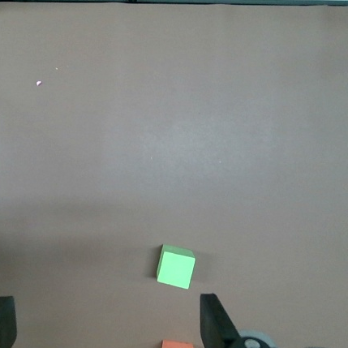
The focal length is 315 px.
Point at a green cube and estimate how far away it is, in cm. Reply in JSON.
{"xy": [176, 267], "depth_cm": 58.4}
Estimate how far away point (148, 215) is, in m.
0.635
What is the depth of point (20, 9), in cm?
62.0
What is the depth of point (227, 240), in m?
0.634
